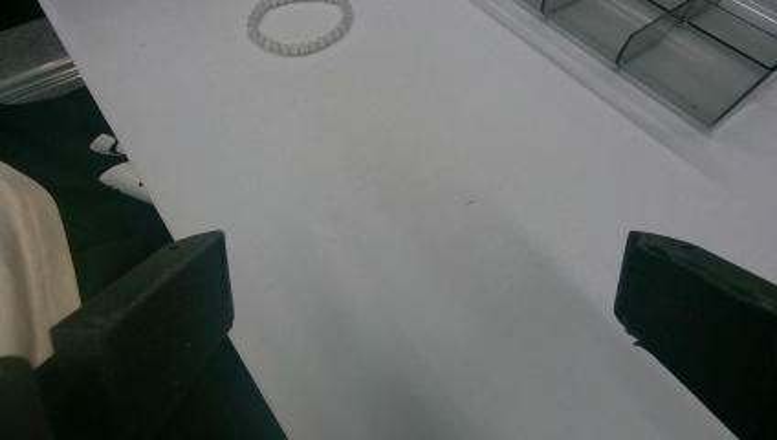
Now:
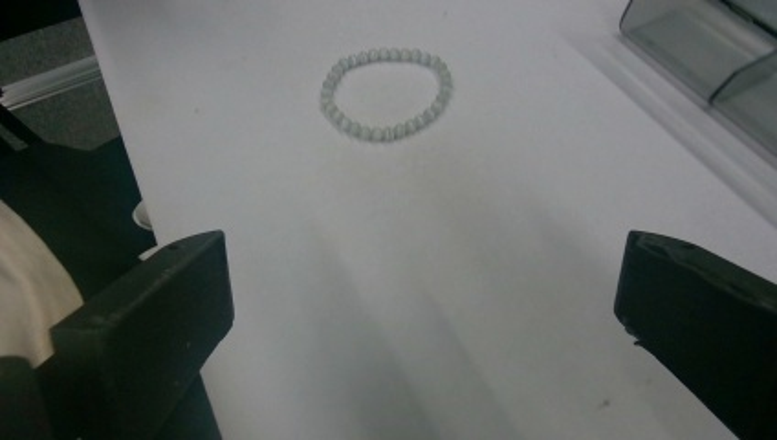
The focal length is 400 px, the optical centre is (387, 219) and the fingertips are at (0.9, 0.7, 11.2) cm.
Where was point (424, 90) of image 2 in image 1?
[330, 18]
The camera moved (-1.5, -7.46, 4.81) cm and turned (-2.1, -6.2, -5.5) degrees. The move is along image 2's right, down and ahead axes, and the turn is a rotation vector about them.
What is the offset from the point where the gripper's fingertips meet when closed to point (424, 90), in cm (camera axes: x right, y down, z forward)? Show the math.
Match in image 1: (330, 18)
Lens distortion: small
With the camera's turn undone = (330, 18) rotated by (2.1, 6.2, 5.5) degrees = (393, -2)
Parallax in y = -2 − 90 = -92 px
Pixels from centre = -2 − 219 = -221 px
Depth = (focal length × move down − pixels from centre × move ahead) ÷ parallax = (400 × (-7.46) − (-221) × 4.81) ÷ (-92) = (-2984 − (-1063.01)) ÷ (-92) = -1920.99 ÷ (-92) = 20.9 cm
Right of the camera = (x − centre x) × depth ÷ focal length = (424 − 387) × 20.9 ÷ 400 = 1.9 cm
Down from the camera = (y − centre y) × depth ÷ focal length = (90 − 219) × 20.9 ÷ 400 = -6.7 cm
From the fingertips = (right, down, depth) − fingertips = (1.9, -6.7, 20.9) − (0.9, 0.7, 11.2) = (1.0, -7.4, 9.7) cm
Would closing now pinch that exact spot? no
